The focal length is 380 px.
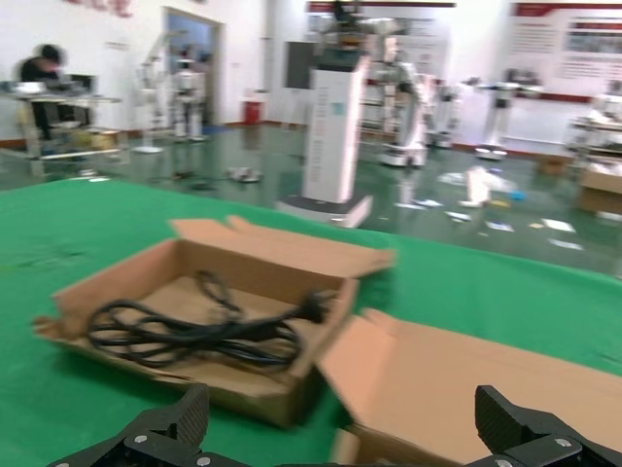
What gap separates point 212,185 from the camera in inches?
156.46

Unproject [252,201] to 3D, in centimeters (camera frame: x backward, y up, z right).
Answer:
(-357.5, 31.8, -57.0)

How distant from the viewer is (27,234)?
1.997 feet

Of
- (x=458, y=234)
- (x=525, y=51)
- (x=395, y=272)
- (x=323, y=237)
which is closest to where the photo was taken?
(x=395, y=272)

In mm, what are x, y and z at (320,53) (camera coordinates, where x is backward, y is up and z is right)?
(-2460, 1186, 46)

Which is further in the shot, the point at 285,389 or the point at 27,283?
the point at 27,283

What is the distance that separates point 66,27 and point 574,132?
23.903 feet

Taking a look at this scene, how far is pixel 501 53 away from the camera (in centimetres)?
602.1

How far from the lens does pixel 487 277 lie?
1.934 feet

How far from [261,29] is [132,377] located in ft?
24.808

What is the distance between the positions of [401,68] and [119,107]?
384.6 cm

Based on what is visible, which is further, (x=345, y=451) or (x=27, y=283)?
(x=27, y=283)

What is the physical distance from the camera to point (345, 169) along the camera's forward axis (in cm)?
254.4

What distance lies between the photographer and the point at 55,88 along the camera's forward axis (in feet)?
13.598

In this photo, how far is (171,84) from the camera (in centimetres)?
589.5

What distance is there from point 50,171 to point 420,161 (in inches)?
178.72

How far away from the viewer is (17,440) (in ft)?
0.888

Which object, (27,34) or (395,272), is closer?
(395,272)

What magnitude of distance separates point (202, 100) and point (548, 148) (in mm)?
5838

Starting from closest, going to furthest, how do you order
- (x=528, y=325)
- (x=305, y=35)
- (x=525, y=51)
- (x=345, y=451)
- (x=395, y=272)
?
(x=345, y=451)
(x=528, y=325)
(x=395, y=272)
(x=525, y=51)
(x=305, y=35)

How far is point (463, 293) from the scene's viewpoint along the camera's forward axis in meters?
0.541

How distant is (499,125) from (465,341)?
22.410 feet

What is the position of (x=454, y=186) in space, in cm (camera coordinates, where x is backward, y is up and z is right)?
(-453.9, 59.1, 168.7)
